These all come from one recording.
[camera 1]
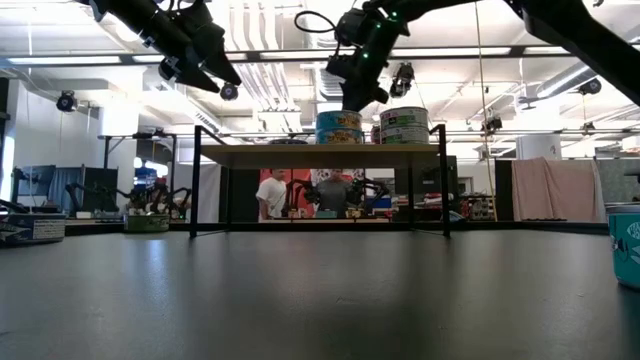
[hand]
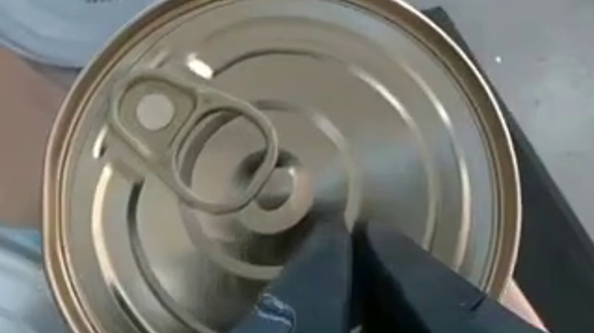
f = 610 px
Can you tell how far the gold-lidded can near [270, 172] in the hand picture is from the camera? 4.3 inches
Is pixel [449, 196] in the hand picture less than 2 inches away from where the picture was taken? no
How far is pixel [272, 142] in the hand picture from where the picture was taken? 4.3 inches
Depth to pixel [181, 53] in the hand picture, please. 4.6 inches
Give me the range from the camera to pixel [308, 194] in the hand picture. 4.4 inches
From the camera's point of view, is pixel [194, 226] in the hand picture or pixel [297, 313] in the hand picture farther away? pixel [194, 226] in the hand picture
